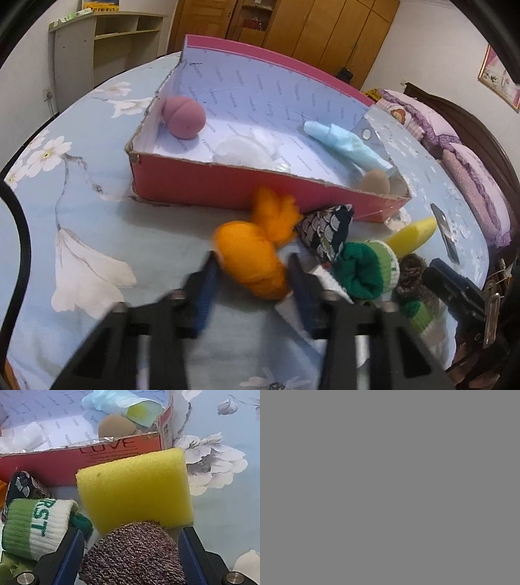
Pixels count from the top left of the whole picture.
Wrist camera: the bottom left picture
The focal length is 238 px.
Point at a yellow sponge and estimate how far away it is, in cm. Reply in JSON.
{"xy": [136, 490], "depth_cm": 13.9}
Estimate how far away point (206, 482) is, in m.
0.187
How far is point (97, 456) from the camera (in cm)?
18.8
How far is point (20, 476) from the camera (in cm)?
19.0
